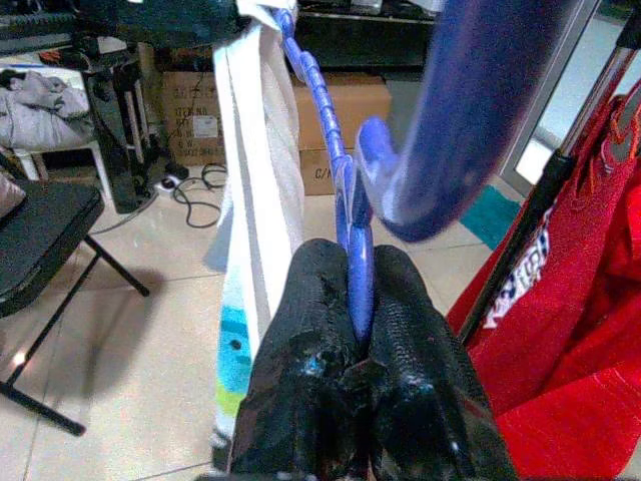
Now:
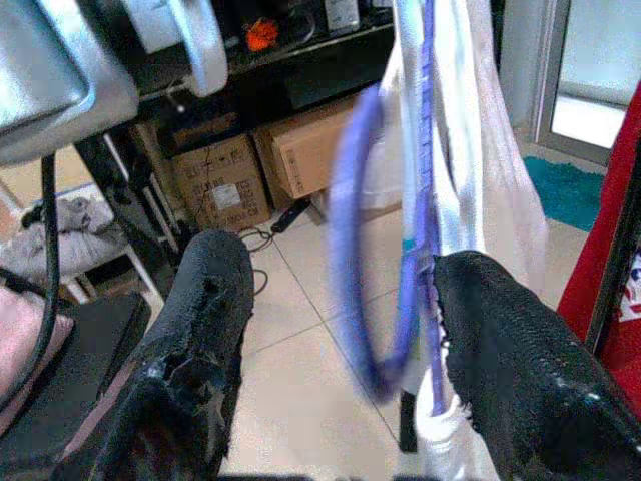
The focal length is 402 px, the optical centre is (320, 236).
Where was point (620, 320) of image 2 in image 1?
[484, 326]
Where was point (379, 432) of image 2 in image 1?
hidden
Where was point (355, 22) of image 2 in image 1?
[376, 5]
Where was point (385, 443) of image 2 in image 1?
hidden
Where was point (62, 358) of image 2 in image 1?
[5, 224]
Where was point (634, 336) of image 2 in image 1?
[489, 339]
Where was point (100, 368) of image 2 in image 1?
[41, 243]
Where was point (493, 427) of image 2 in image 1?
on the gripper
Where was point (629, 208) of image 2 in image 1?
[514, 243]
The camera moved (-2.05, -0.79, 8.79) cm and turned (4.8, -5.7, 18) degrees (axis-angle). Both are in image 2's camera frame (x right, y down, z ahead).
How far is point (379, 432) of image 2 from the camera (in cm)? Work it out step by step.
Same point in image 1: hidden, so can't triangulate
Estimated depth ≈ 88.2 cm
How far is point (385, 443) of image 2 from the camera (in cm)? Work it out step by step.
Same point in image 1: hidden, so can't triangulate
Estimated depth ≈ 86.4 cm
